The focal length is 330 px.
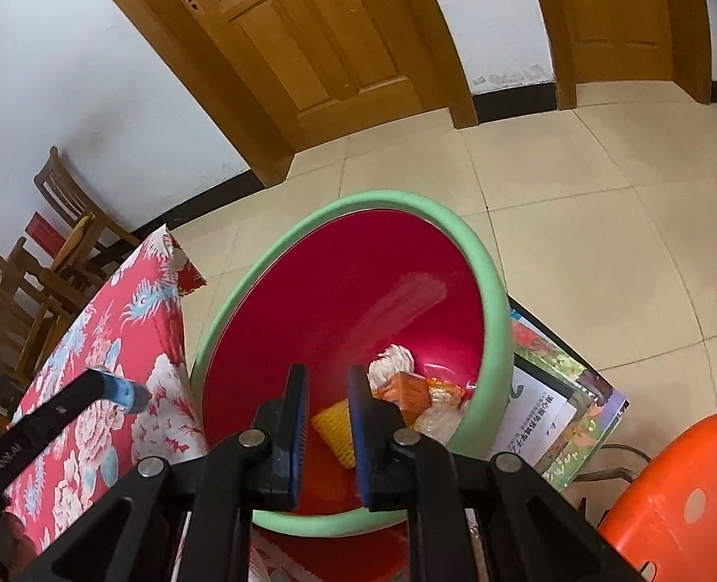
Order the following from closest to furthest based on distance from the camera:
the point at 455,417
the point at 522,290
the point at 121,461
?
the point at 121,461 → the point at 455,417 → the point at 522,290

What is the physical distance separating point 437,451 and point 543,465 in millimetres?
332

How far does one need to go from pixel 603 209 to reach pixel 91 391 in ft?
3.463

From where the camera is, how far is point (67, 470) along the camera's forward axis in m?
0.203

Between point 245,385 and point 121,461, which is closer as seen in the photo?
point 121,461

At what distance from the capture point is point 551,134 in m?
0.932

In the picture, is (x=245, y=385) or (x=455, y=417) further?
(x=455, y=417)

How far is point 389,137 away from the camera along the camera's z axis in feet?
4.198

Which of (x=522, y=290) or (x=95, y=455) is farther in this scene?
(x=522, y=290)

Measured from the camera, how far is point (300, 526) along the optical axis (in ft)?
0.455

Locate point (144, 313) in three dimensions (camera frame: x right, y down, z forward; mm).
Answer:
(-211, 23, 279)

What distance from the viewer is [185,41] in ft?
2.898

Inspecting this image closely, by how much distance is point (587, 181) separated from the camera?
2.563 feet

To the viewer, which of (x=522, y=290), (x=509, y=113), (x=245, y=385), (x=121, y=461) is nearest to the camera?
(x=121, y=461)

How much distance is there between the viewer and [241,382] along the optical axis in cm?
28.8

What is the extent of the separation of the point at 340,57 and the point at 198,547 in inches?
57.29

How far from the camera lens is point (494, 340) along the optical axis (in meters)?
0.151

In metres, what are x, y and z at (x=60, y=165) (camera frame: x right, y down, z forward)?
(-1.562, -0.680, 1.127)

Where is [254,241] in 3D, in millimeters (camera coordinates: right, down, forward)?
(-414, -200, 1270)

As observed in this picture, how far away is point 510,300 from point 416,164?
0.826 metres

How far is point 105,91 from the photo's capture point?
948 millimetres

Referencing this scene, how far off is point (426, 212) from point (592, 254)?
716 millimetres

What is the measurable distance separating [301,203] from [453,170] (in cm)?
59.9
